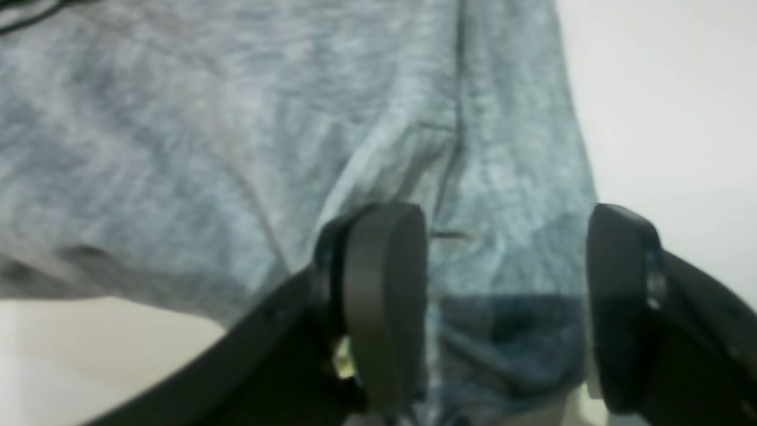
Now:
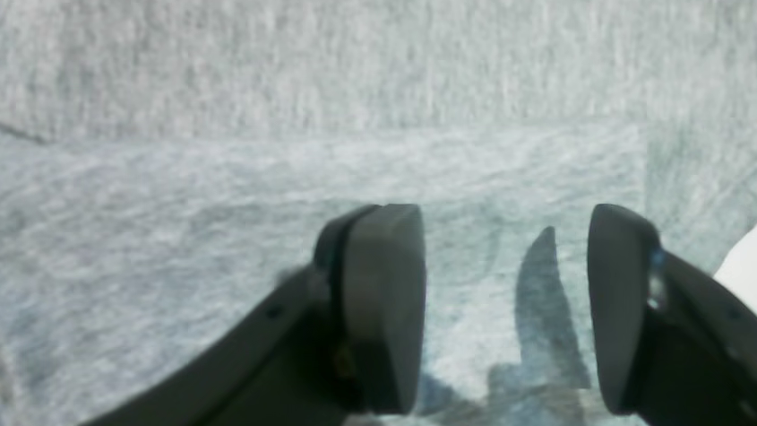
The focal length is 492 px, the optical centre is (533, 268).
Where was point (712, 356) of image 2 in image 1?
on the gripper
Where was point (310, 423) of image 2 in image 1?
on the gripper
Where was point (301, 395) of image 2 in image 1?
on the gripper
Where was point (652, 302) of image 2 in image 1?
on the gripper
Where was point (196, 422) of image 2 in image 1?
on the gripper
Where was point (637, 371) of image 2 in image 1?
on the gripper
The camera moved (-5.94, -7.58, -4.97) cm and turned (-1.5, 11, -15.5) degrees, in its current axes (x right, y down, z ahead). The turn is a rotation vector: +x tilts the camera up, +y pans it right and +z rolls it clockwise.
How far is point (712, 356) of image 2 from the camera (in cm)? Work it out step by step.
In image 1: it moves with the camera, so can't triangulate
Estimated depth ≈ 6.8 cm
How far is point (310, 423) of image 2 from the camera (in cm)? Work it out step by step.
In image 1: it moves with the camera, so can't triangulate
Estimated depth ≈ 7.6 cm
